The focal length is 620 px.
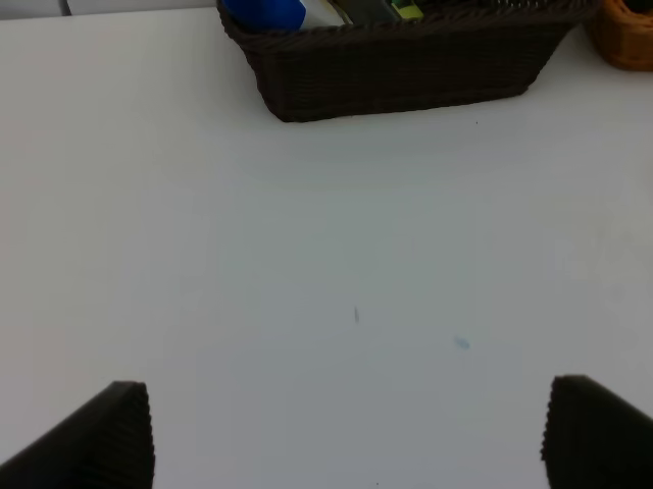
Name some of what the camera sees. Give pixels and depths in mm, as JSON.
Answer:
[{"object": "dark basket", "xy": [397, 71], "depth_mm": 504}]

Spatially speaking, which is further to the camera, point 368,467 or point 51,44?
point 51,44

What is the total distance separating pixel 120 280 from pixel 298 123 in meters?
0.204

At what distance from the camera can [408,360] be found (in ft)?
1.346

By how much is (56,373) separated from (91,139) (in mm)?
212

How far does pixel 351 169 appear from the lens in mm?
510

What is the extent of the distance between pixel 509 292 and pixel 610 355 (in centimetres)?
7.6

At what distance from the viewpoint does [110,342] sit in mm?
411

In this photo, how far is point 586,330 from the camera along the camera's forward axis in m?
0.429

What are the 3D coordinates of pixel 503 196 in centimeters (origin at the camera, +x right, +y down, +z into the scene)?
(13.8, -4.2, 49.9)

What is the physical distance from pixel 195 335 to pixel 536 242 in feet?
0.854

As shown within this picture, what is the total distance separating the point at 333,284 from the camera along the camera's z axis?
1.454 ft

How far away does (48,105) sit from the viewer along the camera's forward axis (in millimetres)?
543

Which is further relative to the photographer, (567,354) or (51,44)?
(51,44)

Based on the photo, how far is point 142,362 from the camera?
0.404 meters

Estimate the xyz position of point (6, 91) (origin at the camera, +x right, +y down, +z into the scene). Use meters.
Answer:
(-0.287, -0.139, 0.551)

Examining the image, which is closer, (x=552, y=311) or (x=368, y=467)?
(x=368, y=467)

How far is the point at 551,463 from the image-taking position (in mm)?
120
